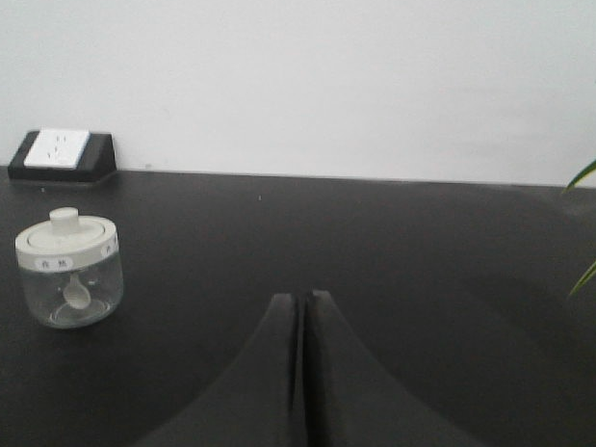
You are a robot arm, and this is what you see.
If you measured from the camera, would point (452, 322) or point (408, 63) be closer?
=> point (452, 322)
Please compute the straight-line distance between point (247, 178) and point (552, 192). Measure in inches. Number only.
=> 21.0
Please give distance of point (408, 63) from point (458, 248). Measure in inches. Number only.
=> 13.9
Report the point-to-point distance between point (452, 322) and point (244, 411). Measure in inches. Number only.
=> 16.4
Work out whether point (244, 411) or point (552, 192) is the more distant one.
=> point (552, 192)
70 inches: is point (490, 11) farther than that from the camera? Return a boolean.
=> False
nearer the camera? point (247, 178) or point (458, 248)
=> point (458, 248)
